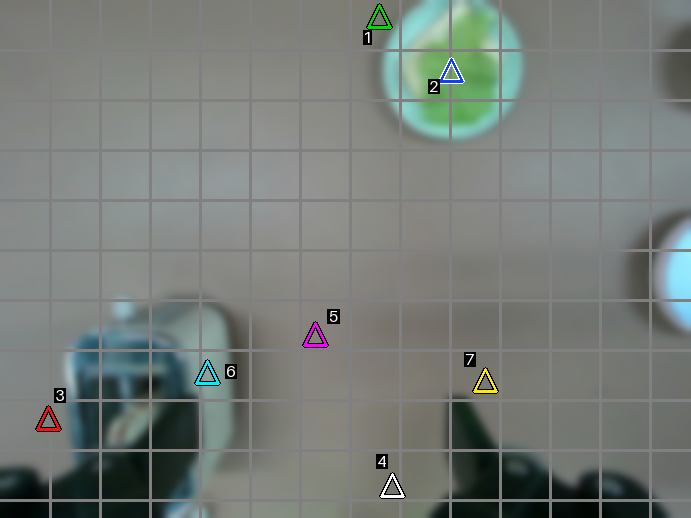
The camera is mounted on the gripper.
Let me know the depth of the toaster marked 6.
56.9 centimetres
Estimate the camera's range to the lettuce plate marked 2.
58.9 centimetres
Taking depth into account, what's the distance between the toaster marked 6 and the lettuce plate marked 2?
54.1 centimetres
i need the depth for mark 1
61.0 centimetres
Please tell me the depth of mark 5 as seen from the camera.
67.2 centimetres
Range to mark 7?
67.8 centimetres
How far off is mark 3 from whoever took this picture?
69.5 centimetres
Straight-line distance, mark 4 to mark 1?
74.4 centimetres
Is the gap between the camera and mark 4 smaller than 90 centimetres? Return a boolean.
true
